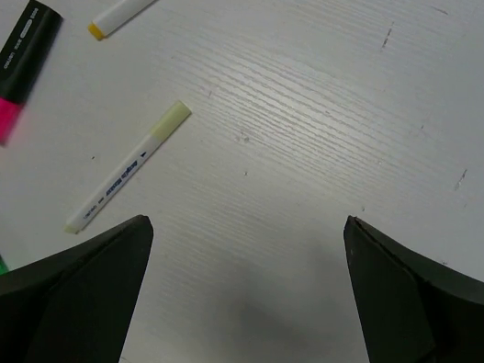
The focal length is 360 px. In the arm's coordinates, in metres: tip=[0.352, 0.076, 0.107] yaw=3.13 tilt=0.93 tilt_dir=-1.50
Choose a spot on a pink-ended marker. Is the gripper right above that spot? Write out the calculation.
Pink-ended marker: pixel (6, 87)
Going straight down, the gripper lands at: (269, 216)
Error right in the image ≈ -0.186 m
Error up in the image ≈ 0.088 m
Image right, in the arm's axes = (cos(yaw), sin(yaw)) = (cos(3.13), sin(3.13)) = (-1.000, 0.012)
Image up, in the arm's axes = (-sin(yaw), cos(yaw)) = (-0.012, -1.000)
Move = error right × image right + error up × image up = -0.186 × (-1.000, 0.012) + 0.088 × (-0.012, -1.000) = (0.185, -0.090) m
New position = tip + move = (0.352, 0.076) + (0.185, -0.090) = (0.537, -0.014) m
Length of the move = √(0.185² + (-0.090)²) = 0.206 m
Lined up (within 0.02 m)? 0.206 ≥ 0.02, so no
